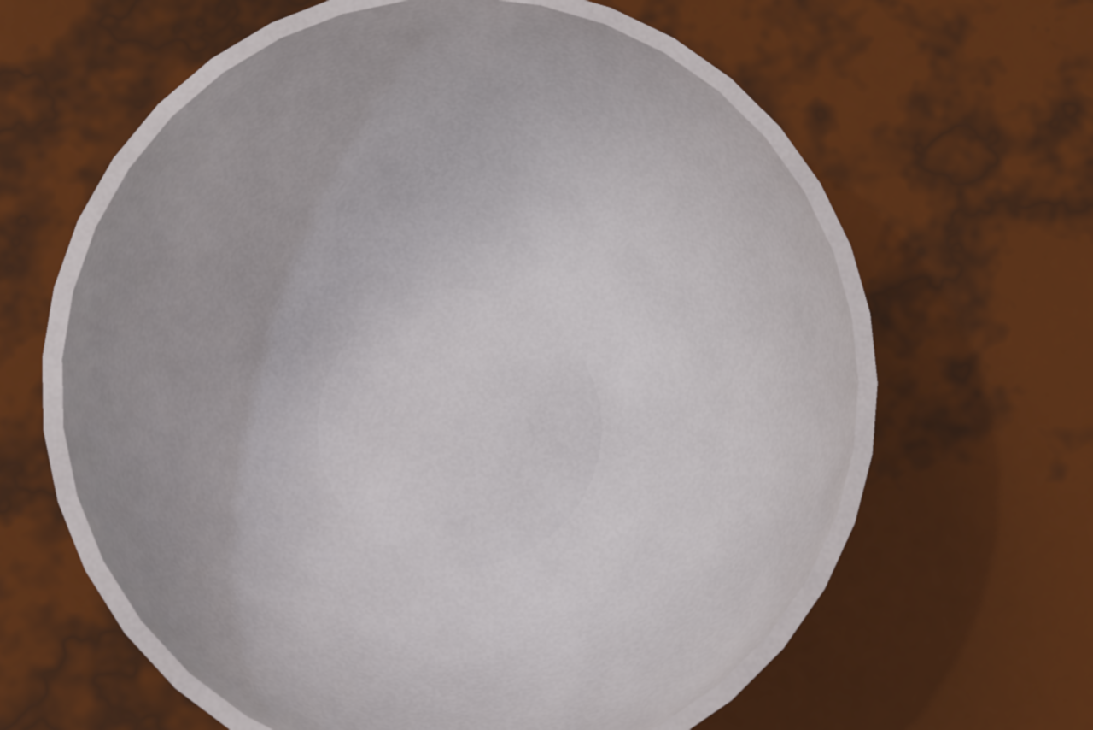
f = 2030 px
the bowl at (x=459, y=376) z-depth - 365 mm
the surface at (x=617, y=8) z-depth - 386 mm
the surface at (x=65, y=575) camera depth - 358 mm
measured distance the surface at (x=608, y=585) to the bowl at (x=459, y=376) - 46 mm
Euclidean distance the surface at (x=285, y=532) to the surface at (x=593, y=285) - 71 mm
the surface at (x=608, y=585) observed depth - 354 mm
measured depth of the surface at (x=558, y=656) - 346 mm
